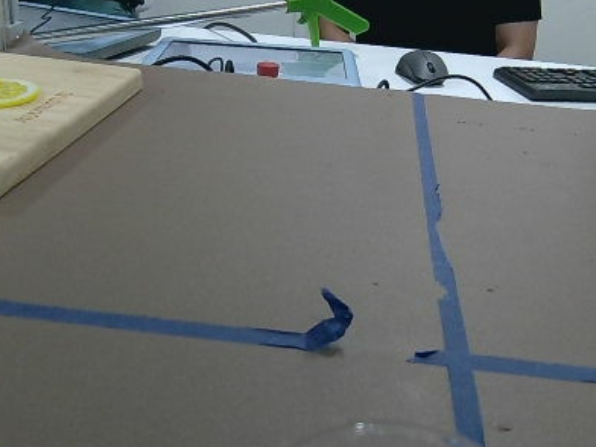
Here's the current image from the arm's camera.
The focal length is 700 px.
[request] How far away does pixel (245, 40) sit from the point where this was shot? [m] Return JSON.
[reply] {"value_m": 1.161}
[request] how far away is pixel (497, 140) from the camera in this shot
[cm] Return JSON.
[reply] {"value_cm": 53.7}
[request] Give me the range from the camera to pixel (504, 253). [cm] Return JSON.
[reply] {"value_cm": 37.0}
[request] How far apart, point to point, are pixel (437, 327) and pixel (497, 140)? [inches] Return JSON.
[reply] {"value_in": 10.8}
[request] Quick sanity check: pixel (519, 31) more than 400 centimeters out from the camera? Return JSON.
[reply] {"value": false}
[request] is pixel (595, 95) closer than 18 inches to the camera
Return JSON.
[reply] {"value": false}
